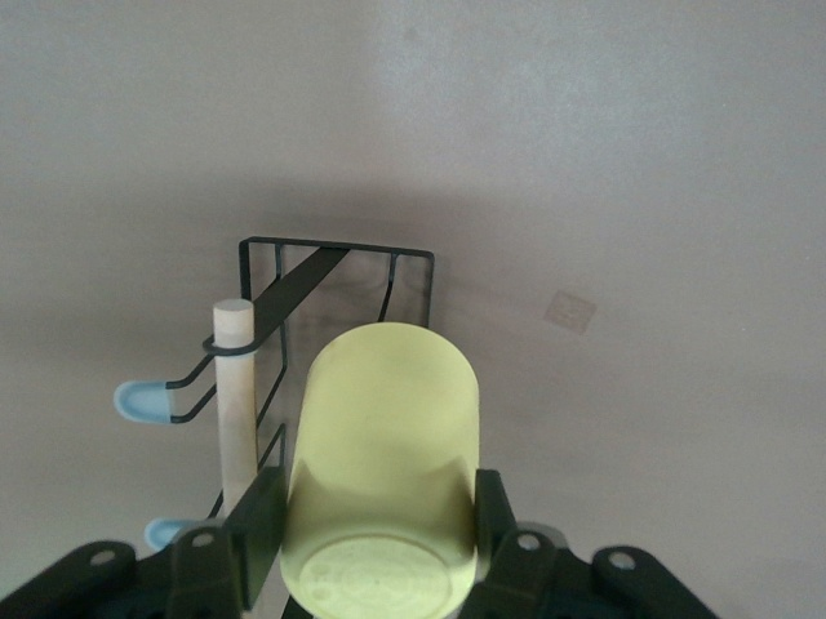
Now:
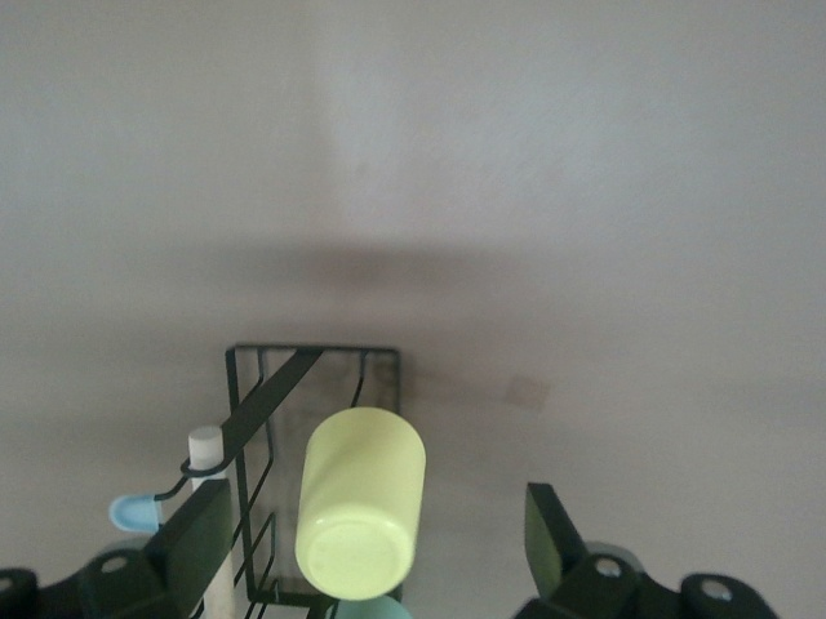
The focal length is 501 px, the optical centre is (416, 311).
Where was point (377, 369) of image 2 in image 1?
[407, 274]
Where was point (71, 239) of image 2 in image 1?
[62, 101]
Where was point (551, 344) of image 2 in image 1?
[603, 259]
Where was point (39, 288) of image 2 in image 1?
[25, 158]
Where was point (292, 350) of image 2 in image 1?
[314, 247]
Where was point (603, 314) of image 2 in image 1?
[665, 227]
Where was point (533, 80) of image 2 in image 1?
out of view
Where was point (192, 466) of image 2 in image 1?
[218, 343]
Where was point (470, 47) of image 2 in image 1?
out of view
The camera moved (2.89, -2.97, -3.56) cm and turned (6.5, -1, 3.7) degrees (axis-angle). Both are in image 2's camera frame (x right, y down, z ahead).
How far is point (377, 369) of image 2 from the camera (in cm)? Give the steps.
In image 1: (407, 274)
Lens distortion: small
With the camera's turn undone = (407, 274) rotated by (-6.5, 1, -3.7) degrees = (415, 331)
Parallax in x = 415 - 377 = 38 px
Pixels from centre = 415 - 416 = -1 px
Depth = (focal length * move right - pixels from centre * move ahead) / parallax = (501 * 2.89 - (-1) * (-3.56)) / 38 = (1447.89 - 3.56) / 38 = 1444.33 / 38 = 38.0 cm
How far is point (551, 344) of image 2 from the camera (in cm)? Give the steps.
In image 1: (603, 259)
Lens distortion: small
With the camera's turn undone = (603, 259) rotated by (-6.5, 1, -3.7) degrees = (610, 304)
Parallax in x = 610 - 551 = 59 px
Pixels from centre = 610 - 416 = 194 px
Depth = (focal length * move right - pixels from centre * move ahead) / parallax = (501 * 2.89 - 194 * (-3.56)) / 59 = (1447.89 - (-690.64)) / 59 = 2138.53 / 59 = 36.2 cm
